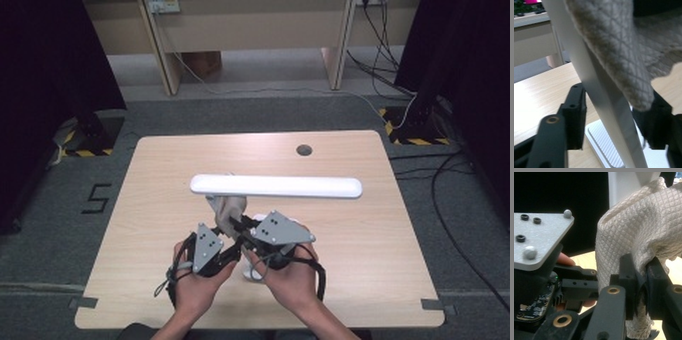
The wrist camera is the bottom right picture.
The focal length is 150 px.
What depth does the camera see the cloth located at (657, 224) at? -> About 7.8 cm.
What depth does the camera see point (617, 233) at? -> About 9.4 cm.
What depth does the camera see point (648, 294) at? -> About 7.5 cm.
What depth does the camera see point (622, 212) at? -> About 9.1 cm.
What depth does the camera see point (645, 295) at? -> About 8.2 cm.
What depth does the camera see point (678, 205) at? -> About 7.4 cm.
